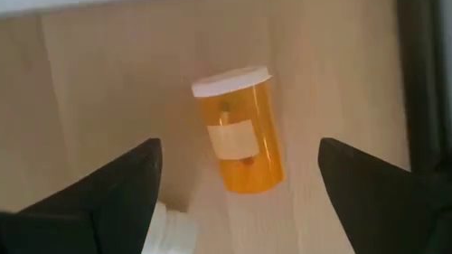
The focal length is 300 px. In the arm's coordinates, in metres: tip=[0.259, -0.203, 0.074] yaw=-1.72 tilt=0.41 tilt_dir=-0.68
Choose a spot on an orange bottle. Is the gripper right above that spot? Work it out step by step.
Orange bottle: at (231, 93)
Going straight down, the gripper lands at: (198, 136)
Offset right in the image ≈ 0.012 m
Offset up in the image ≈ 0.026 m
Image right, in the arm's axes = (cos(yaw), sin(yaw)) = (cos(-1.72), sin(-1.72)) = (-0.149, -0.989)
Image up, in the arm's axes = (-sin(yaw), cos(yaw)) = (0.989, -0.149)
Move = offset right × image right + offset up × image up = 0.012 × (-0.149, -0.989) + 0.026 × (0.989, -0.149) = (0.024, -0.016) m
Goal = tip + move = (0.259, -0.203) + (0.024, -0.016) = (0.283, -0.219) m
Length of the move = √(0.024² + (-0.016)²) = 0.029 m
Lined up (within 0.02 m)? 0.029 ≥ 0.02, so no
